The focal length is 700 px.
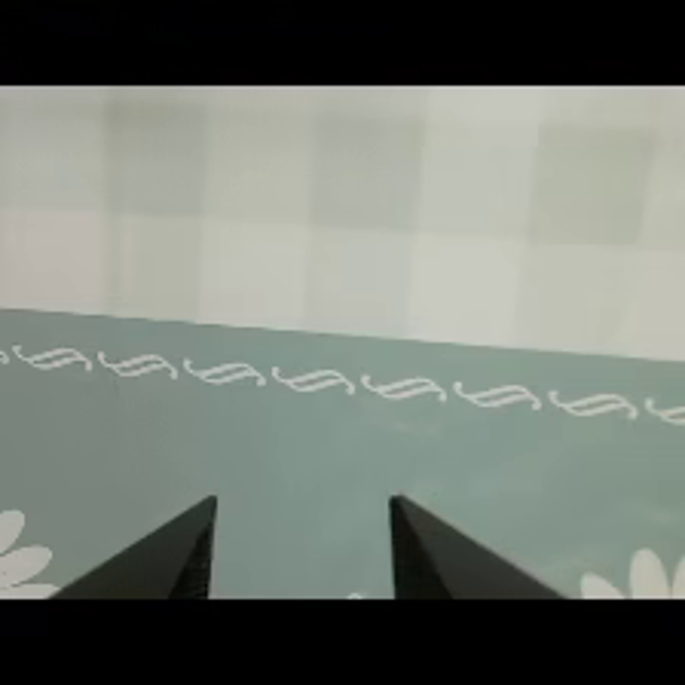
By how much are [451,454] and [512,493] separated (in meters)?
0.030

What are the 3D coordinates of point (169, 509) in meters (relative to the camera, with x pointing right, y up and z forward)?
(-0.055, -0.055, 0.300)

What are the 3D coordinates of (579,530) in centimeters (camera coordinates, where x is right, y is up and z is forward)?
(11.4, -6.0, 28.3)

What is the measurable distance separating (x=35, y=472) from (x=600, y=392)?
0.774 ft

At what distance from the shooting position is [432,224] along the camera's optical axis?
0.884 feet

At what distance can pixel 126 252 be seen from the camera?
0.282 m

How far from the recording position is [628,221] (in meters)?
0.263

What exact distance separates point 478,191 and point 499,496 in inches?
4.77

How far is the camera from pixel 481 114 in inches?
10.29

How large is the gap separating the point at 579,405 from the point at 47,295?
0.218 meters

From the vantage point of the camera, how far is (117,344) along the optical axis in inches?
11.36

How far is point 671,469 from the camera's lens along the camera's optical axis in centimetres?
27.6

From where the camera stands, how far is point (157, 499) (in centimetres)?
30.0

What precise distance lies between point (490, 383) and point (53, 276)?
181 mm

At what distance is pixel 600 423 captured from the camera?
10.84 inches

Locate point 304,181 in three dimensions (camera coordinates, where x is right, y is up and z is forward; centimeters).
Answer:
(0.3, 7.7, 27.1)

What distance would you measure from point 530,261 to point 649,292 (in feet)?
0.150

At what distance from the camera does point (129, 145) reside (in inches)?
10.81
